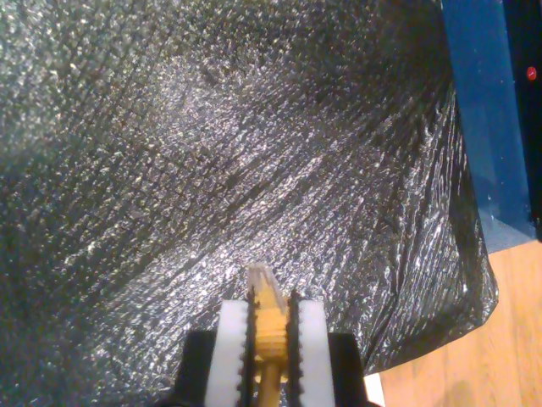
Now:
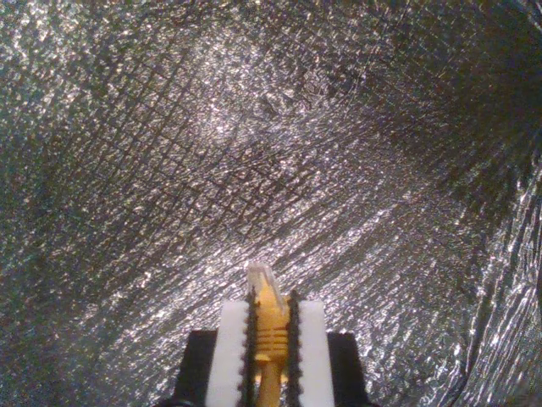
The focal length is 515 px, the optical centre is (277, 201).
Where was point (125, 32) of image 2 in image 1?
[83, 21]
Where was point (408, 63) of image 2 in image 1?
[324, 34]
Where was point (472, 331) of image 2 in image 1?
[398, 256]
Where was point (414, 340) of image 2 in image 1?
[349, 266]
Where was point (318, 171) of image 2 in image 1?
[257, 129]
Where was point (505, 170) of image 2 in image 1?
[414, 119]
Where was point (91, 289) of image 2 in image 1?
[71, 241]
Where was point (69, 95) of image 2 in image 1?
[39, 76]
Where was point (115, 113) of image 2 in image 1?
[79, 89]
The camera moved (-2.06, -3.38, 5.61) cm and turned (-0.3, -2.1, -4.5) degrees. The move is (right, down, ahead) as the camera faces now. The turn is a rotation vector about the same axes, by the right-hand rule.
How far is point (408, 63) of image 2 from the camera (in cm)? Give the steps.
In image 1: (324, 34)
Lens distortion: small
Corrected for the turn = (324, 34) rotated by (0.3, 2.1, 4.5) degrees = (356, 35)
Shift in x = 356 - 408 = -52 px
Pixels from centre = 356 - 277 = 79 px
Depth = (focal length · move right - pixels from centre · move ahead) / shift = (515 · (-2.06) - 79 · 5.61) / (-52) = (-1060.9 - 443.19) / (-52) = -1504.09 / (-52) = 28.9 cm
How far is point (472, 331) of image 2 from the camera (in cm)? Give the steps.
In image 1: (398, 256)
Lens distortion: small
Corrected for the turn = (398, 256) rotated by (0.3, 2.1, 4.5) degrees = (413, 264)
Shift in y = 264 - 331 = -67 px
Pixels from centre = 264 - 201 = 63 px
Depth = (focal length · move down - pixels from centre · move ahead) / shift = (515 · (-3.38) - 63 · 5.61) / (-67) = (-1740.7 - 353.43) / (-67) = -2094.13 / (-67) = 31.3 cm
